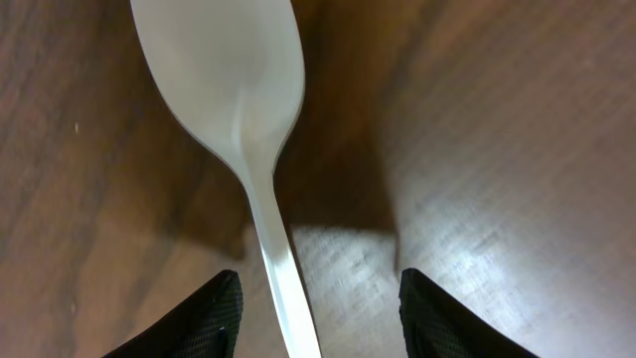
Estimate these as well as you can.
Input: To grab the white spoon, do I steer left or right?
Output: left
Input: How far forward, along the gripper's axis, is the white spoon from the tips of the jaws?
Output: around 0.6 inches
